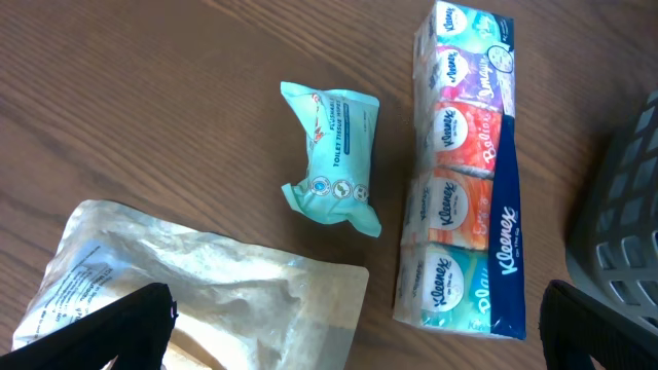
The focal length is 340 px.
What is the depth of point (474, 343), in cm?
25.2
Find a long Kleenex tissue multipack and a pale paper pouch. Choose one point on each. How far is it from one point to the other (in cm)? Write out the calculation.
Long Kleenex tissue multipack: at (460, 296), depth: about 20.4 cm
Pale paper pouch: at (270, 302), depth: about 23.3 cm
Difference across the image: about 12.2 cm
Depth difference = 23.3 - 20.4 = 2.9 cm
Straight-line distance = sqrt(difference across the image^2 + depth difference^2) = sqrt(12.2^2 + 2.9^2) = 12.5 cm
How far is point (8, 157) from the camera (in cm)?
26.4
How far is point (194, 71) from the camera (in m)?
0.30
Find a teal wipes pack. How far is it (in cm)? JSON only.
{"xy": [336, 112], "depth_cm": 25.6}
